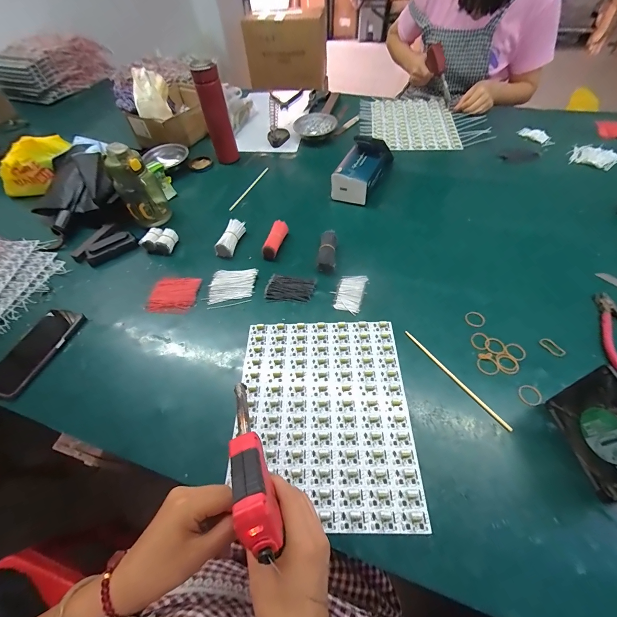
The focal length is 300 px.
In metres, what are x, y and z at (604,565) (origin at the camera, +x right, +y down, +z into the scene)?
(0.314, 0.273, 0.318)

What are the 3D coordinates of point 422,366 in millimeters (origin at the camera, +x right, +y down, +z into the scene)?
(177, 90, 465)

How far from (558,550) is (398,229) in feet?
1.860

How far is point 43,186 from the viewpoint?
0.776 meters

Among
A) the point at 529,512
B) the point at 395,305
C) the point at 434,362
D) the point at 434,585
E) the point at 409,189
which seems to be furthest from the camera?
the point at 409,189

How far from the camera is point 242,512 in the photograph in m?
0.227

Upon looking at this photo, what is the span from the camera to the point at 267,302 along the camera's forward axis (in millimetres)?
560

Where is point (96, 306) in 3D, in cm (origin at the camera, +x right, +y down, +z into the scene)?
(-40.2, -0.3, 56.9)

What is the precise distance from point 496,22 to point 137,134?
3.525 ft

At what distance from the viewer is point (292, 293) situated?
56.2 centimetres

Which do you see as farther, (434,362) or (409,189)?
(409,189)

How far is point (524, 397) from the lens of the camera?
431 millimetres

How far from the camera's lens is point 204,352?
50.4 centimetres

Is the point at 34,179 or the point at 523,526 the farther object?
the point at 34,179

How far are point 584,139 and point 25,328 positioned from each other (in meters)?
1.348

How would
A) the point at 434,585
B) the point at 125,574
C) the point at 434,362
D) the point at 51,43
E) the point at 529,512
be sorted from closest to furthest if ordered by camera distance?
the point at 125,574, the point at 434,585, the point at 529,512, the point at 434,362, the point at 51,43

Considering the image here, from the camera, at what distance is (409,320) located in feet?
1.681

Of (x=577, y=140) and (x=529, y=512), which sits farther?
(x=577, y=140)

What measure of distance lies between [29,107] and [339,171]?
130.2 cm

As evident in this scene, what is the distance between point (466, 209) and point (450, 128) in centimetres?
36.5

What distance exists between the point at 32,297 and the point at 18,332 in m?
0.082

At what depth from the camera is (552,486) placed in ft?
1.190

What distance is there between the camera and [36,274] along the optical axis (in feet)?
2.015
